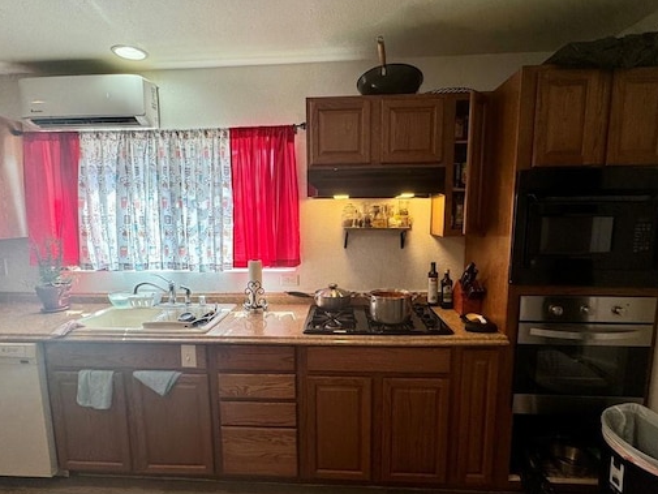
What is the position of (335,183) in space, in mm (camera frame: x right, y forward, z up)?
(36, 2056, 373)

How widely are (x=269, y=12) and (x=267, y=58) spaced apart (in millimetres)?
538

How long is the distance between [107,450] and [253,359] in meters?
1.03

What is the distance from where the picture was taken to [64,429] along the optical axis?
1.89 meters

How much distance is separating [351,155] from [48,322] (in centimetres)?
207

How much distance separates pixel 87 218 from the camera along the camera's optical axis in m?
2.38

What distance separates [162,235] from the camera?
94.6 inches

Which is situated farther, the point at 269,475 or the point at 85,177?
the point at 85,177

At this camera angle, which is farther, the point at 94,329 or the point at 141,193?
the point at 141,193

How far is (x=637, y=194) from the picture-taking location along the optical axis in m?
1.67

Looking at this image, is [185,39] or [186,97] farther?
[186,97]

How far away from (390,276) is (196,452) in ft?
5.29

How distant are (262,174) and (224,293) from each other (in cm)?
90

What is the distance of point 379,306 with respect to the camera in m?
1.96

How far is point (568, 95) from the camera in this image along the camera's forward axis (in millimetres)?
1675

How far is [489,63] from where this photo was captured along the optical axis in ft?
7.49

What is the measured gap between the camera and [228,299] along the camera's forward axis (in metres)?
2.46

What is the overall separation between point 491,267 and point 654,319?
0.77 meters

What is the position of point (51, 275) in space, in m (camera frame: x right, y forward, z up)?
(-1.87, 2.27, -0.20)

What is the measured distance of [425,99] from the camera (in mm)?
1949

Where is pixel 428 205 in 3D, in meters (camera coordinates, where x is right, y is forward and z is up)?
(0.67, 2.36, 0.28)
